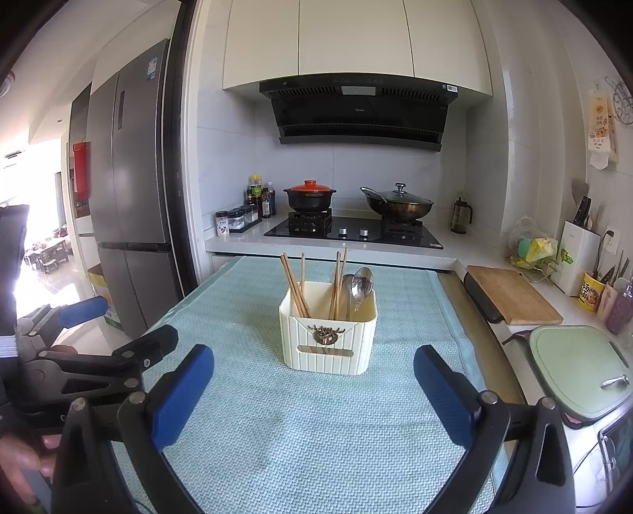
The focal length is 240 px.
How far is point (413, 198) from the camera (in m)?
0.96
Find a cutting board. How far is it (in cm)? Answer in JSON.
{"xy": [517, 300], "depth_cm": 46.5}
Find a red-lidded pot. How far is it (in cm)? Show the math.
Position in the image: (311, 197)
Edge pixels: (288, 196), (331, 196)
Span in the image = 331 − 288 = 43 px
Real span ≈ 20.0 cm
Distance = focal length × real span ÷ span in the image = 240 × 20.0 ÷ 43 = 111.6 cm
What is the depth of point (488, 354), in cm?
42.4
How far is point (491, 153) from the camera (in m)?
0.78
